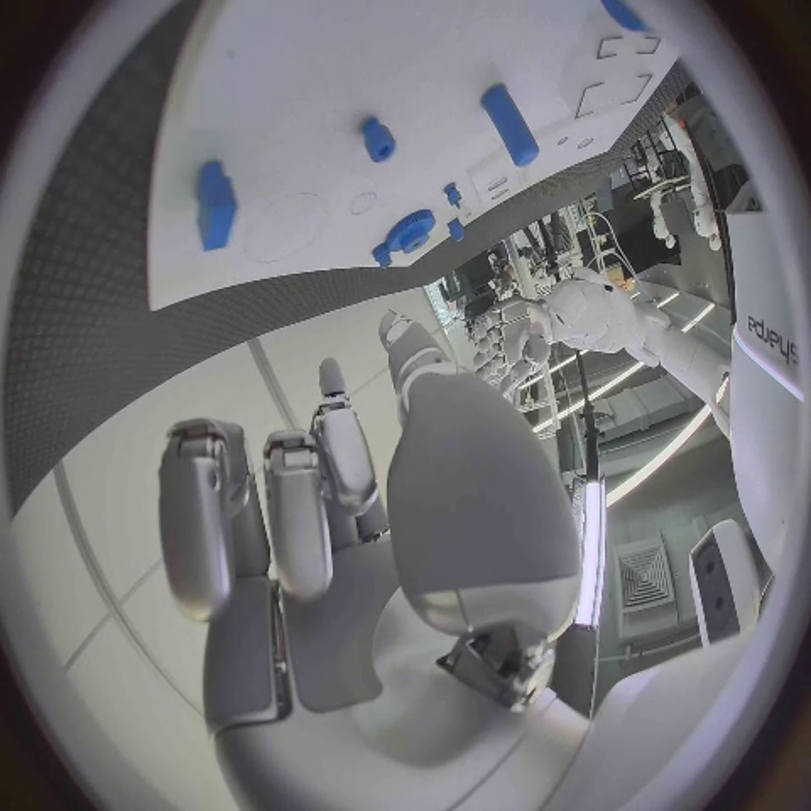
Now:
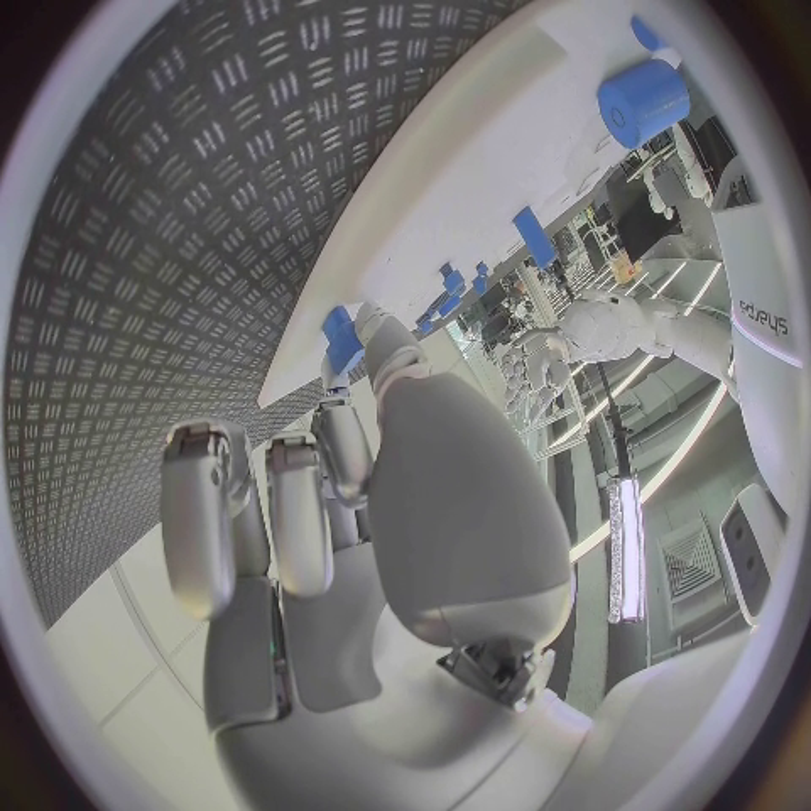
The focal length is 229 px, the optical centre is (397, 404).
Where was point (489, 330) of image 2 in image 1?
[473, 308]
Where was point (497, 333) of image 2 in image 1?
[480, 312]
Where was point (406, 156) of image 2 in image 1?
out of view
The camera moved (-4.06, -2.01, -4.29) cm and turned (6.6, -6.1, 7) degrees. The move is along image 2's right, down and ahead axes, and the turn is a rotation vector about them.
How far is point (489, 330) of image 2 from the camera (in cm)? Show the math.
Match in image 1: (473, 308)
Lens distortion: too large to triangulate
Estimated depth ≈ 197.7 cm
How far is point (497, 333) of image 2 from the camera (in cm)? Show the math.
Match in image 1: (480, 312)
Lens distortion: too large to triangulate
Estimated depth ≈ 197.4 cm
